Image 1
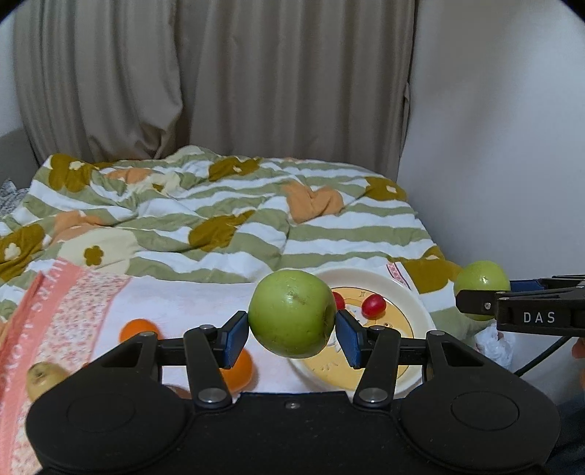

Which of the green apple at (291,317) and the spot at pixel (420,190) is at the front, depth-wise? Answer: green apple at (291,317)
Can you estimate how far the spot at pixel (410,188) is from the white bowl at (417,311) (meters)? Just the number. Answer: 1.033
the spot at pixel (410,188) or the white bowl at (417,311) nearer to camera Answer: white bowl at (417,311)
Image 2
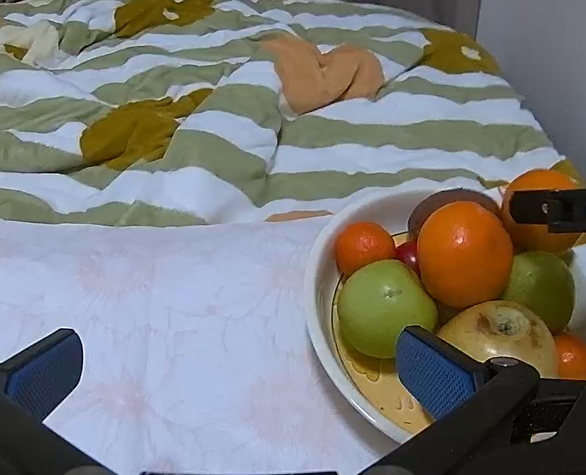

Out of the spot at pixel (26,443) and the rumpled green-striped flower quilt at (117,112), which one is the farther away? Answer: rumpled green-striped flower quilt at (117,112)
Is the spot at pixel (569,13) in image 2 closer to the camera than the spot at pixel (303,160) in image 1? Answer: yes
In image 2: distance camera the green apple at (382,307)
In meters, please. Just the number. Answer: 0.256
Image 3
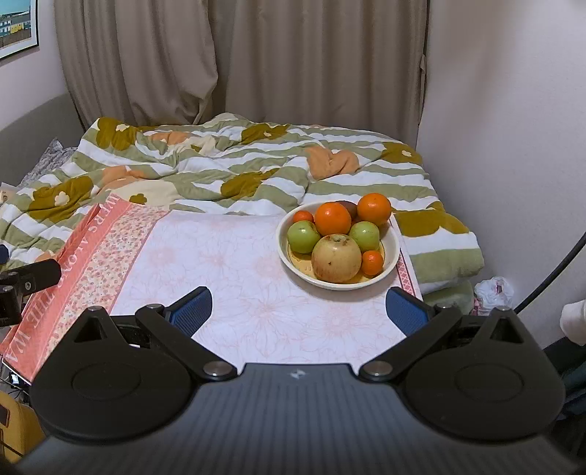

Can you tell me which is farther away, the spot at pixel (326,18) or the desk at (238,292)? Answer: spot at pixel (326,18)
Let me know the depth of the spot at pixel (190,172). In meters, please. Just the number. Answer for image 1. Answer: 1.030
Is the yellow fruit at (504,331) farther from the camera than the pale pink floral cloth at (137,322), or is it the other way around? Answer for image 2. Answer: pale pink floral cloth
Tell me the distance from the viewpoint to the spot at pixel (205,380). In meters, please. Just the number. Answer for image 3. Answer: 0.055
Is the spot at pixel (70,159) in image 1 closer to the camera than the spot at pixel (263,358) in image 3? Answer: no
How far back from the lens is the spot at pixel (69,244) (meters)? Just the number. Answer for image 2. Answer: 0.331
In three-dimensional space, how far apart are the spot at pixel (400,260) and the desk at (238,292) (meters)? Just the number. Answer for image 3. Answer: 0.265
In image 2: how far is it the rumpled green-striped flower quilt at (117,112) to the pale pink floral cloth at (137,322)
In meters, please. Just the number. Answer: 0.521
